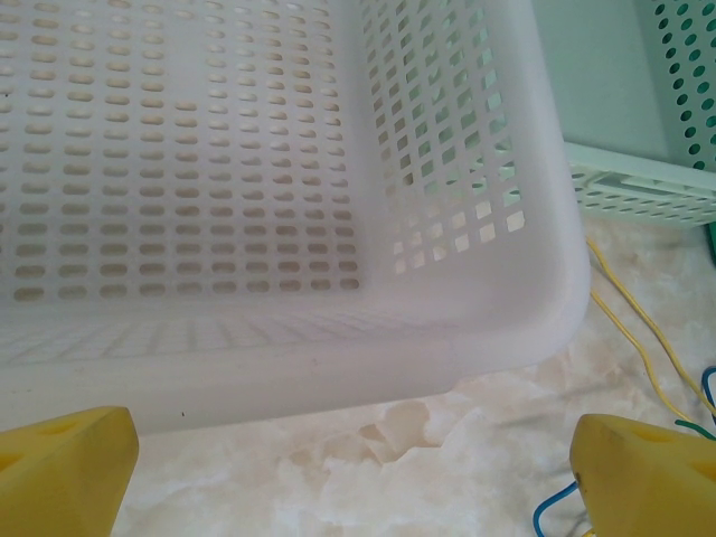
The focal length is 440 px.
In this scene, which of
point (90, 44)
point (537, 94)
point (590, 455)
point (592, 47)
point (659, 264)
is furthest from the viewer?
point (592, 47)

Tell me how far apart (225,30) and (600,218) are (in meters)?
0.275

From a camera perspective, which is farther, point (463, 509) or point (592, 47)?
point (592, 47)

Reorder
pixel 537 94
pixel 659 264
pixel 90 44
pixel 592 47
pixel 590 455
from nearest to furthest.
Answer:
pixel 590 455, pixel 537 94, pixel 90 44, pixel 659 264, pixel 592 47

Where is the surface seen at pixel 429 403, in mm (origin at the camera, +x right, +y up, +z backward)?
(42, -70, -234)

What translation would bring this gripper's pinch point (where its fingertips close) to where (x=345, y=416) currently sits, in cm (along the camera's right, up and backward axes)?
(-0.3, -3.7, -12.4)

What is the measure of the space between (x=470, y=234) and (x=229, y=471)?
0.146 meters

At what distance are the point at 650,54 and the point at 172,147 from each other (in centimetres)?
39.9

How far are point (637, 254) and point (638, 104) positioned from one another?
0.134m

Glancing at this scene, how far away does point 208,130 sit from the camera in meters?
0.225

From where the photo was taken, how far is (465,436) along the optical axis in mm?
236

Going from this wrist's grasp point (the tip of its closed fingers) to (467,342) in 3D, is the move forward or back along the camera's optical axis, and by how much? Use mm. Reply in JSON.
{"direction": "forward", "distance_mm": 36}

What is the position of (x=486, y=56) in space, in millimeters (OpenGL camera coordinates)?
(54, 86, -175)

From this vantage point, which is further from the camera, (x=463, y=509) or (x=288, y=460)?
(x=463, y=509)

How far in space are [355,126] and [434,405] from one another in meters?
0.164

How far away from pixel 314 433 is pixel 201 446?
0.169ft

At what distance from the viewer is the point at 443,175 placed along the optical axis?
0.195 m

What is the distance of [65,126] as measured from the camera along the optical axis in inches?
7.96

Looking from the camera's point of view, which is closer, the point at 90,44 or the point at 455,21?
the point at 455,21

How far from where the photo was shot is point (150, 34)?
8.97 inches

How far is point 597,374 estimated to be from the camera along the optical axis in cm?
27.7

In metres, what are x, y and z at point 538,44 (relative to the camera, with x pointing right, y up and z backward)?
(0.074, 0.089, -0.170)

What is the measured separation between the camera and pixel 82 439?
3.08 inches

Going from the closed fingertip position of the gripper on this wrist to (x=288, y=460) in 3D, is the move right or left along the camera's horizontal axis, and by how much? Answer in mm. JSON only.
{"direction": "left", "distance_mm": 30}

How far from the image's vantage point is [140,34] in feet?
0.741

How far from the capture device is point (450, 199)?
191mm

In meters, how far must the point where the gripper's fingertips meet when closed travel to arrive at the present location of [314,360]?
0.025
